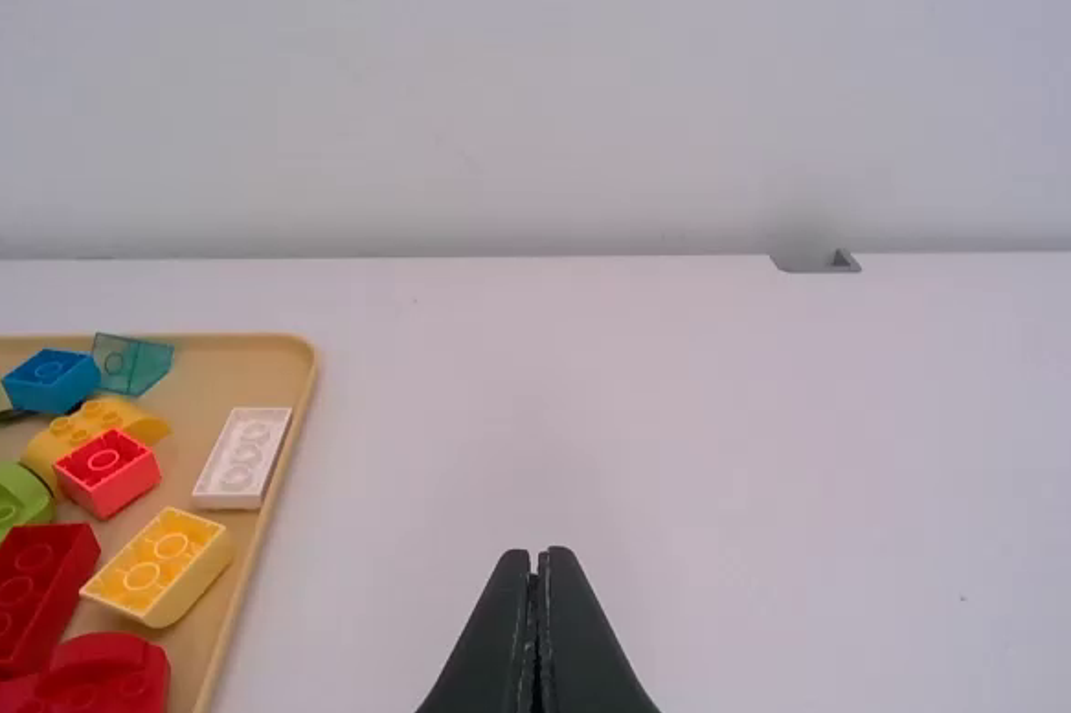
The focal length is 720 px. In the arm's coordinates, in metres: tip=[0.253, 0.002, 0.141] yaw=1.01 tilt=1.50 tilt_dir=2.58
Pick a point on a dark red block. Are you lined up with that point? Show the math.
Dark red block: pixel (8, 623)
Where the gripper would land, going straight down: below the picture
Gap right in the picture: about -0.194 m
Gap up in the picture: about 0.110 m
Picture right, in the arm's axes = (cos(yaw), sin(yaw)) = (cos(1.01), sin(1.01)) = (0.532, 0.847)
Picture up, in the arm's axes = (-sin(yaw), cos(yaw)) = (-0.847, 0.532)
Move = gap right * picture right + gap up * picture up = -0.194 * (0.532, 0.847) + 0.110 * (-0.847, 0.532) = (-0.196, -0.106) m
Target = tip + move = (0.253, 0.002) + (-0.196, -0.106) = (0.057, -0.104) m
Length of the move = sqrt((-0.196)^2 + (-0.106)^2) = 0.223 m
Lined up (within 0.02 m)? 0.223 >= 0.02, so no
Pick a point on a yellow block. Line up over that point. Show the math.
Yellow block: pixel (179, 552)
Where the gripper would land, going straight down: below the picture
Gap right in the picture: about -0.144 m
Gap up in the picture: about 0.143 m
Picture right, in the arm's axes = (cos(yaw), sin(yaw)) = (cos(1.01), sin(1.01)) = (0.532, 0.847)
Picture up, in the arm's axes = (-sin(yaw), cos(yaw)) = (-0.847, 0.532)
Move = gap right * picture right + gap up * picture up = -0.144 * (0.532, 0.847) + 0.143 * (-0.847, 0.532) = (-0.198, -0.046) m
Target = tip + move = (0.253, 0.002) + (-0.198, -0.046) = (0.055, -0.044) m
Length of the move = sqrt((-0.198)^2 + (-0.046)^2) = 0.203 m
Lined up already (within 0.02 m)? 0.203 >= 0.02, so no
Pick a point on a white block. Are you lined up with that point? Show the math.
White block: pixel (237, 473)
Where the gripper would land, going straight down: below the picture
Gap right in the picture: about -0.143 m
Gap up in the picture: about 0.204 m
Picture right, in the arm's axes = (cos(yaw), sin(yaw)) = (cos(1.01), sin(1.01)) = (0.532, 0.847)
Picture up, in the arm's axes = (-sin(yaw), cos(yaw)) = (-0.847, 0.532)
Move = gap right * picture right + gap up * picture up = -0.143 * (0.532, 0.847) + 0.204 * (-0.847, 0.532) = (-0.249, -0.013) m
Target = tip + move = (0.253, 0.002) + (-0.249, -0.013) = (0.004, -0.011) m
Length of the move = sqrt((-0.249)^2 + (-0.013)^2) = 0.249 m
Lined up (within 0.02 m)? 0.249 >= 0.02, so no
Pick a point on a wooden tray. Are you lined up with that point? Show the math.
Wooden tray: pixel (225, 372)
Where the gripper would land, going straight down: below the picture
Gap right in the picture: about -0.183 m
Gap up in the picture: about 0.296 m
Picture right, in the arm's axes = (cos(yaw), sin(yaw)) = (cos(1.01), sin(1.01)) = (0.532, 0.847)
Picture up, in the arm's axes = (-sin(yaw), cos(yaw)) = (-0.847, 0.532)
Move = gap right * picture right + gap up * picture up = -0.183 * (0.532, 0.847) + 0.296 * (-0.847, 0.532) = (-0.348, 0.002) m
Target = tip + move = (0.253, 0.002) + (-0.348, 0.002) = (-0.095, 0.004) m
Length of the move = sqrt((-0.348)^2 + 0.002^2) = 0.348 m
Lined up (within 0.02 m)? 0.348 >= 0.02, so no
